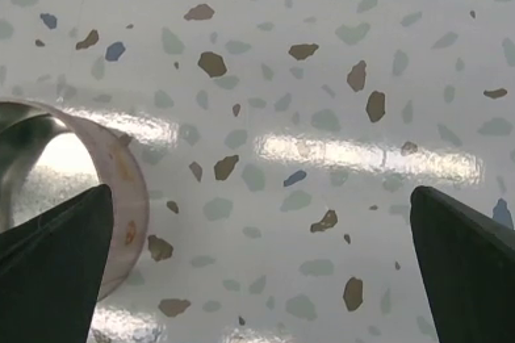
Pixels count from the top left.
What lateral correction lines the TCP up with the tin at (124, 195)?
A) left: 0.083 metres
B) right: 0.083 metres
A) left: 0.083 metres
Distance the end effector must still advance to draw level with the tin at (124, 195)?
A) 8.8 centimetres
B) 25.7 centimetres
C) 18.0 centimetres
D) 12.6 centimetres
A) 8.8 centimetres
